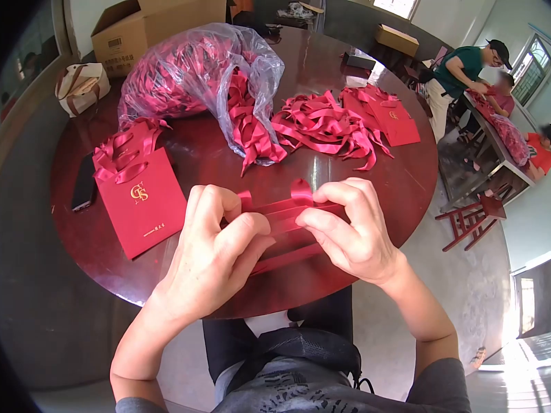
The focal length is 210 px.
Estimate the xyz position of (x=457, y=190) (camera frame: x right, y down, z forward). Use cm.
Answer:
(152.2, -14.6, 130.1)

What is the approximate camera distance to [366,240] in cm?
17.1

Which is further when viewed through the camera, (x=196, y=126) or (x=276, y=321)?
(x=276, y=321)

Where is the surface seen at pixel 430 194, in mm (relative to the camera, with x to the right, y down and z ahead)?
(361, -31, 402)

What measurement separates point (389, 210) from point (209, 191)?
35.4cm

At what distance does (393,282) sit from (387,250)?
47 millimetres

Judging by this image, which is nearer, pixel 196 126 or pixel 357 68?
pixel 196 126

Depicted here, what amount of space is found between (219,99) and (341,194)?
28.9 cm

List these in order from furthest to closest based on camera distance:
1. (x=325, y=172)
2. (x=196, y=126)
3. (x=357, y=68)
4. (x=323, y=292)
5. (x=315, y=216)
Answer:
(x=357, y=68) > (x=196, y=126) > (x=325, y=172) > (x=323, y=292) > (x=315, y=216)

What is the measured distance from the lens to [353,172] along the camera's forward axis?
40.9 cm

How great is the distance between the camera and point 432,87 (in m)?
1.047

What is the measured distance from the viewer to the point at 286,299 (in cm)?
29.0

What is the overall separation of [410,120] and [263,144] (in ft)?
1.482

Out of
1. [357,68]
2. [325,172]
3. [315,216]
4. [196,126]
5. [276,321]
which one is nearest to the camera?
[315,216]

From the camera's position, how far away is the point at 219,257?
5.74 inches

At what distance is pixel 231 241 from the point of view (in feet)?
0.496

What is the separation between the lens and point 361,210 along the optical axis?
0.543 feet

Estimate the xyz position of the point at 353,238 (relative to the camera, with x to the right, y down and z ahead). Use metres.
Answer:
(0.066, 0.027, 0.170)

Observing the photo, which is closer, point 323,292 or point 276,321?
point 323,292

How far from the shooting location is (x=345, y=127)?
409 millimetres

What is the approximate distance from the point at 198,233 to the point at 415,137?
0.606m

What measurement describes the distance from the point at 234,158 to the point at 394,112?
0.447 metres

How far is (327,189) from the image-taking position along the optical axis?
178mm
